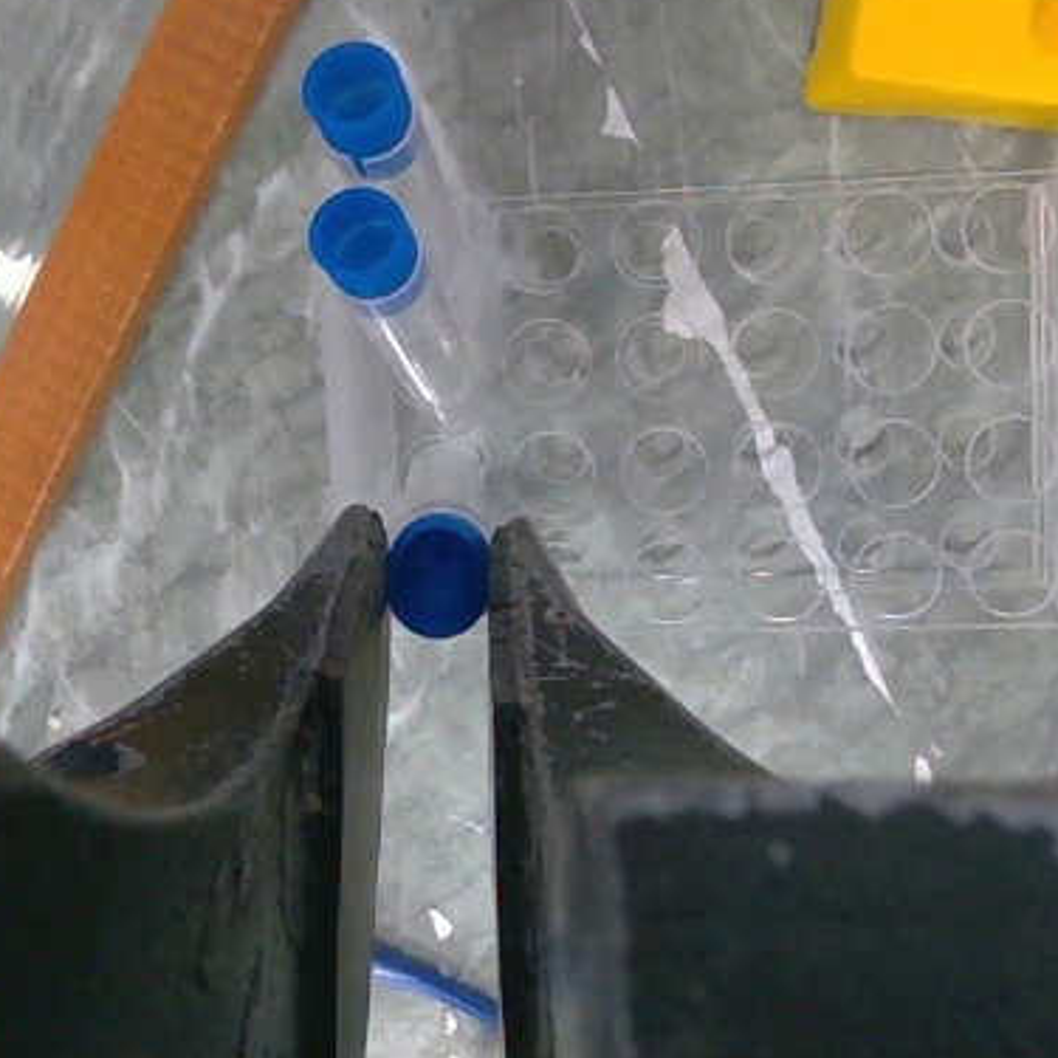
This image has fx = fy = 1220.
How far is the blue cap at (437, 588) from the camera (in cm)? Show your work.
Physical size ≈ 1.4 cm
Opposite edges: (437, 512), (437, 639)
Size in pixels = 639 − 512 = 127 px
Distance from the camera = focal length × physical size ÷ size in pixels = 1220 × 1.4 ÷ 127 = 13.4 cm
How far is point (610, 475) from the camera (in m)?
0.237
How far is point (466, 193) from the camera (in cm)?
23.6
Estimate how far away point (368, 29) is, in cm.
23.6
